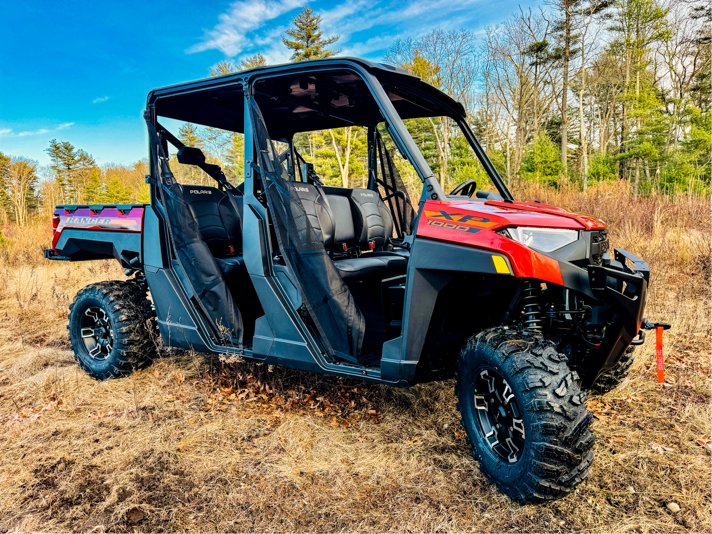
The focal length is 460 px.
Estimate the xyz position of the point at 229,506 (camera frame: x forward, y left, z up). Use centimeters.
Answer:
(244, 67, -126)

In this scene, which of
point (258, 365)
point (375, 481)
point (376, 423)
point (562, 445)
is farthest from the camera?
point (258, 365)

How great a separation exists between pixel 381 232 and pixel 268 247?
1.64 m

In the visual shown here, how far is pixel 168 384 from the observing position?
4.01 m

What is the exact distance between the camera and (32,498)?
255 centimetres

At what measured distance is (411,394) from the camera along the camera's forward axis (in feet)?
12.2

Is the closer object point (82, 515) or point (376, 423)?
point (82, 515)

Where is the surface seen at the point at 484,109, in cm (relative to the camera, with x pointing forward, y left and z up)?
(2827, -787, 961)

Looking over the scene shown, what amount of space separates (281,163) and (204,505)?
2.11 meters

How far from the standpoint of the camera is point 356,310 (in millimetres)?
3070

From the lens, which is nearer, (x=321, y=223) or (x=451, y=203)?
(x=451, y=203)

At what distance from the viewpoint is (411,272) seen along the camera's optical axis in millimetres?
2555

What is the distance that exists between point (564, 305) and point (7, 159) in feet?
106

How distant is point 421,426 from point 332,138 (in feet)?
68.1

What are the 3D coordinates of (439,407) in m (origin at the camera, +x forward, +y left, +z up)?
(3.49, -0.63, -1.06)

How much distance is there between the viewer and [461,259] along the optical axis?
2.38m

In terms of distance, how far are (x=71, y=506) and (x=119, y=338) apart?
1763mm

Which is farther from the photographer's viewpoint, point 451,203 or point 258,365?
point 258,365

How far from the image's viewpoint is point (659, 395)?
3646mm

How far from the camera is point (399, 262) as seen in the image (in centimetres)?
388

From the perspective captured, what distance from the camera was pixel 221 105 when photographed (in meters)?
3.93

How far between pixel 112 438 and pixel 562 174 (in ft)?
62.8

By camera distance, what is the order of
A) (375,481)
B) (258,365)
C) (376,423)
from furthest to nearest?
(258,365)
(376,423)
(375,481)
